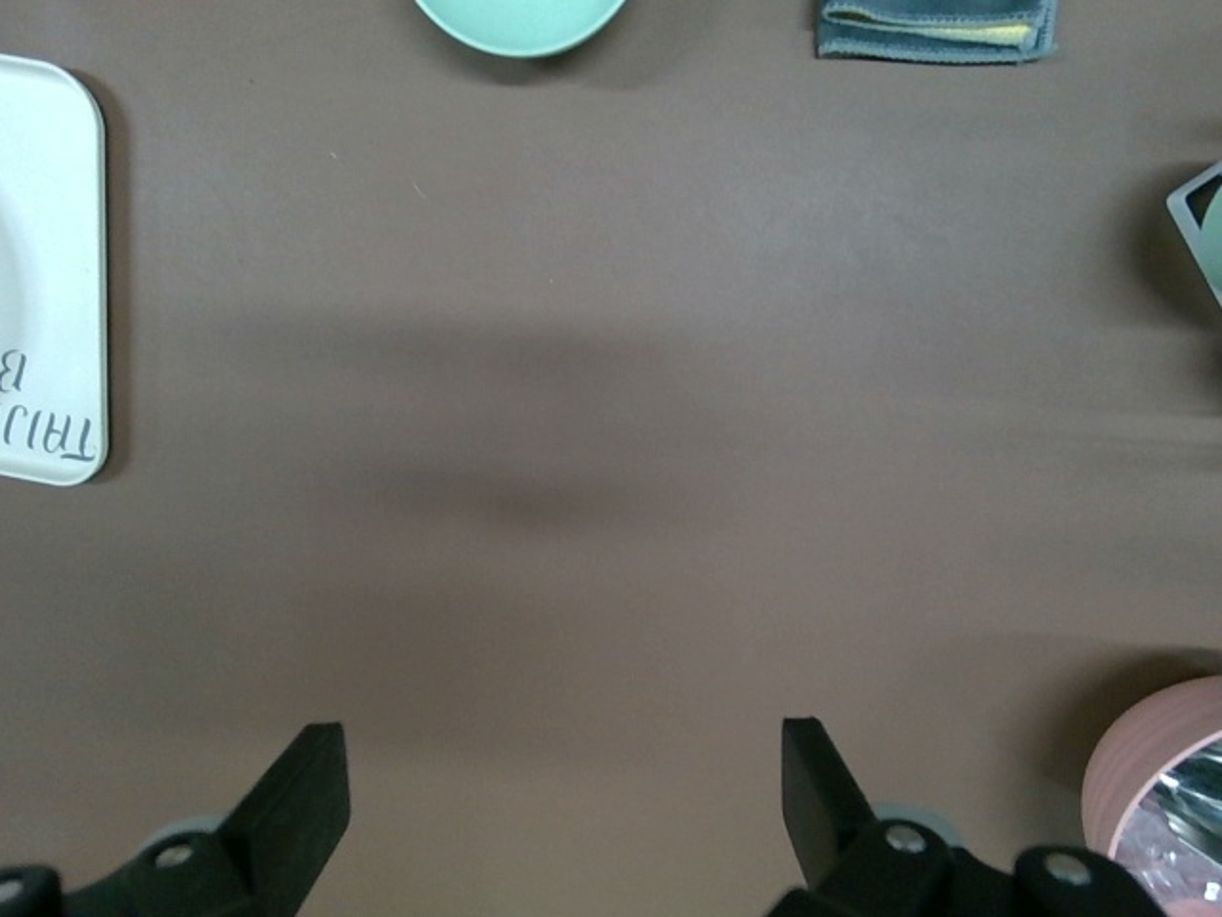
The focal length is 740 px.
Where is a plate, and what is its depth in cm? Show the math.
Location: (52, 148)
Opposite edges: (53, 65), (53, 484)
Size in pixels = 484 − 65 = 419 px
True size ≈ 26.6 cm
Depth = focal length × true size / size in pixels = 740 × 26.6 / 419 = 47.0 cm
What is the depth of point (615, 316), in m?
0.451
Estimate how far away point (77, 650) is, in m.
0.545
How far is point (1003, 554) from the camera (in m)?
0.464
